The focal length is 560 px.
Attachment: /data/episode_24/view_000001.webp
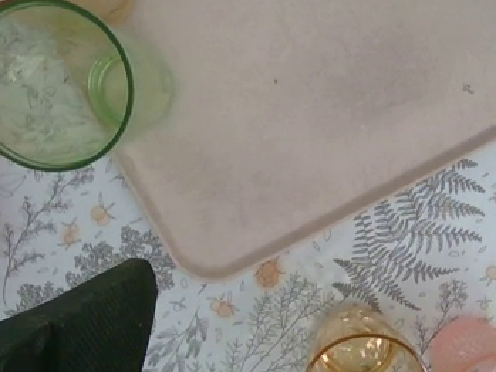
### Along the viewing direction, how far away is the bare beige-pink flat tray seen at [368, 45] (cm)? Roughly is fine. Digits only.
40

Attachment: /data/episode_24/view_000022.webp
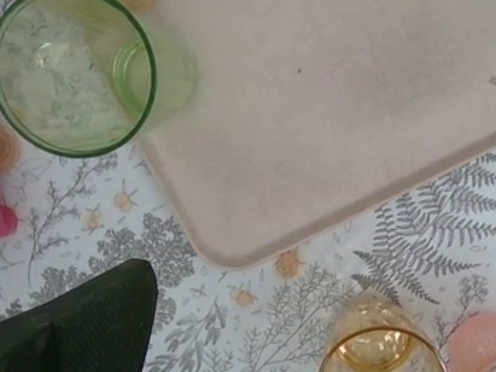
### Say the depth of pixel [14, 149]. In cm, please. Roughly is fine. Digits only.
45

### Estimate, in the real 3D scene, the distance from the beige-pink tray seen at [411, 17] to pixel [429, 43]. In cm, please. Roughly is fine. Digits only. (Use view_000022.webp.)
2

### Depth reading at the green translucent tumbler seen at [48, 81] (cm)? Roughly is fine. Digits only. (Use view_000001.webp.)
35

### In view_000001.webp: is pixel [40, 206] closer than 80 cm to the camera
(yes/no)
Yes

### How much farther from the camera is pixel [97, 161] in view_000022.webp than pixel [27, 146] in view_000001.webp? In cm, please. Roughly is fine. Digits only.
14

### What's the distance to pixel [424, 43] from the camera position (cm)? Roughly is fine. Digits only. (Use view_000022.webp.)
39

